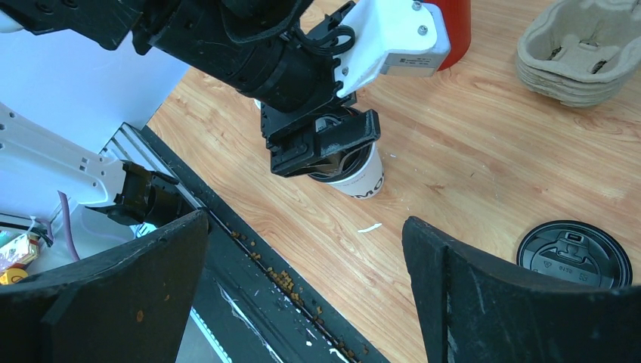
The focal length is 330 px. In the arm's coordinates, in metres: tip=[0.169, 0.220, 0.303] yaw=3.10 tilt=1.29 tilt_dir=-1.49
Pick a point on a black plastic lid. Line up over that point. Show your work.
Black plastic lid: pixel (568, 249)
Going straight down, the gripper lands at: (406, 278)
Offset right in the picture ≈ 0.170 m
Offset up in the picture ≈ 0.020 m
Picture right, in the arm's axes = (cos(yaw), sin(yaw)) = (cos(3.10), sin(3.10)) = (-0.999, 0.042)
Picture up, in the arm's axes = (-sin(yaw), cos(yaw)) = (-0.042, -0.999)
Move = offset right × picture right + offset up × picture up = 0.170 × (-0.999, 0.042) + 0.020 × (-0.042, -0.999) = (-0.171, -0.013) m
New position = tip + move = (0.169, 0.220) + (-0.171, -0.013) = (-0.002, 0.207) m
Length of the move = √((-0.171)² + (-0.013)²) = 0.171 m
Lined up already (within 0.02 m)? 0.171 ≥ 0.02, so no
